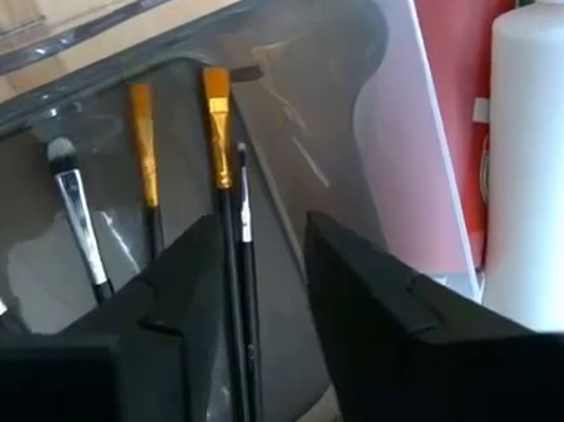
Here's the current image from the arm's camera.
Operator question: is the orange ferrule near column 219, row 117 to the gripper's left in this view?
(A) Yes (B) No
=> (A)
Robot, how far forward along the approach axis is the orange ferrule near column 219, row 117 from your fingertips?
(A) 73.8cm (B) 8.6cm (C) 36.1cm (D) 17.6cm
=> (B)
